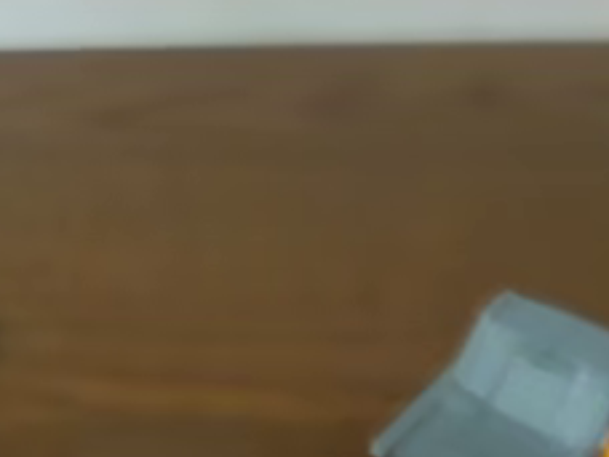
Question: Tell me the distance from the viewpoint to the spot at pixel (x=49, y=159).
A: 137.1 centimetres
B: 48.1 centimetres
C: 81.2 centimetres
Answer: B

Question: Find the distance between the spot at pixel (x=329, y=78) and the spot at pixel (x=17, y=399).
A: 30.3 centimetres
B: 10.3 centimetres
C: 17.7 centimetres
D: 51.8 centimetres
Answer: A

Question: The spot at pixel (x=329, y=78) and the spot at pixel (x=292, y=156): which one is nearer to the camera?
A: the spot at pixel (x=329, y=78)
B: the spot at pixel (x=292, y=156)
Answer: B

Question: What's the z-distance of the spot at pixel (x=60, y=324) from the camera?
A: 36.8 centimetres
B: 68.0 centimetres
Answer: A

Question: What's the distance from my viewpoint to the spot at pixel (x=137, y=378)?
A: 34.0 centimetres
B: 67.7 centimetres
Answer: A

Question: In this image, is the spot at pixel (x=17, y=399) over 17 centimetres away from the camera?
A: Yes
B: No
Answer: A

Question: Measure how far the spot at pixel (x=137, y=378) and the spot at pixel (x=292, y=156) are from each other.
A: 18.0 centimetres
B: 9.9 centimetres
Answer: A

